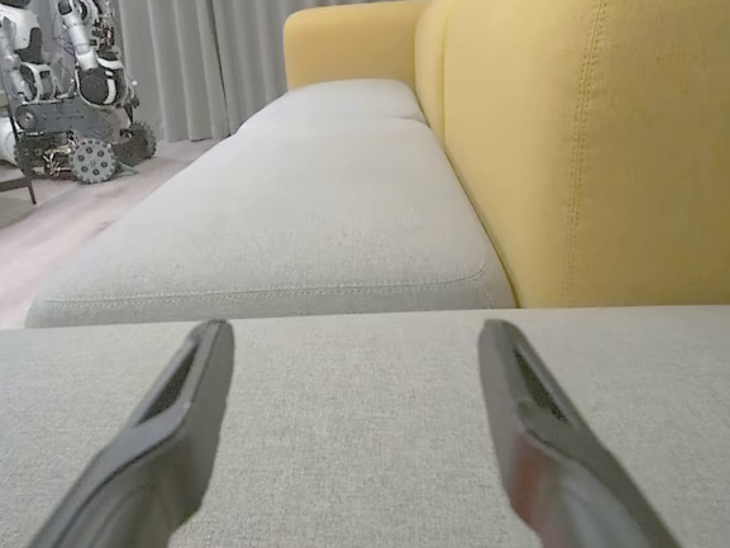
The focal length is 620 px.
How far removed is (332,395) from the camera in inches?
14.69

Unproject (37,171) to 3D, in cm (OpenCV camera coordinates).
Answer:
(-163.1, -51.0, 306.8)

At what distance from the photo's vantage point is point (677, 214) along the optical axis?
574 mm

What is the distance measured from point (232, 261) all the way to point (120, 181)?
92.67 inches

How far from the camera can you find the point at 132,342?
474 mm

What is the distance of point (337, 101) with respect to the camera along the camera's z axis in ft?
6.761

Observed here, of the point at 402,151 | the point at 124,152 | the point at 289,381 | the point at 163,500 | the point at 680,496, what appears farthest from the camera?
the point at 124,152

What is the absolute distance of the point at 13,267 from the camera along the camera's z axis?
1.816 m

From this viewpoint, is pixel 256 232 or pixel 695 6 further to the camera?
pixel 256 232

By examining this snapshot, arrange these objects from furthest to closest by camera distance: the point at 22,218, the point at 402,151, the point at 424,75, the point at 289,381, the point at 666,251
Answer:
the point at 22,218, the point at 424,75, the point at 402,151, the point at 666,251, the point at 289,381

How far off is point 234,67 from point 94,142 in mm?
1138

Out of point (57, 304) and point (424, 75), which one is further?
point (424, 75)

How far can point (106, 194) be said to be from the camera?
102.17 inches

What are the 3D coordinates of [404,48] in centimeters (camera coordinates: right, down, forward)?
(17.1, -98.1, 274.9)

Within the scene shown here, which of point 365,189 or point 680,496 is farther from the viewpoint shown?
point 365,189

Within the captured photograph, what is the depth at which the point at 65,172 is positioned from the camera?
294.3 centimetres

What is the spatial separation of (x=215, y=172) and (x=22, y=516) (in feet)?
2.807

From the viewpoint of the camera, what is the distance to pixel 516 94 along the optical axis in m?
0.715

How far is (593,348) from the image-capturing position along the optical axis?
0.424 meters

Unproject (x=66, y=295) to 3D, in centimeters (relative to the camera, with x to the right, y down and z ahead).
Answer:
(-33.6, 2.5, 69.2)

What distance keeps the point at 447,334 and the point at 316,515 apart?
8.03 inches

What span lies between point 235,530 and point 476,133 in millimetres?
861

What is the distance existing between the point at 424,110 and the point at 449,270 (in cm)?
144.2
